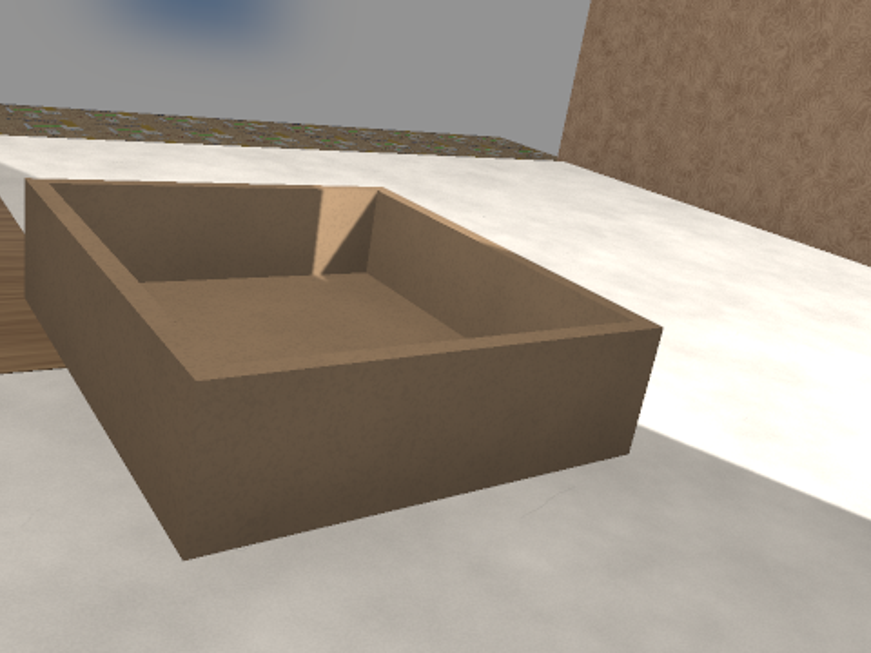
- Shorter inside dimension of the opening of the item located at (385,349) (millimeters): 169
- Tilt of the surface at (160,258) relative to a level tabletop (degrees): 90
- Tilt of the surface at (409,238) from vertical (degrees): 0
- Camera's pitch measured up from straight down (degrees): 70
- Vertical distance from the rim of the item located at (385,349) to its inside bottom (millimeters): 48
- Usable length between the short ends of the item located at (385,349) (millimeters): 195
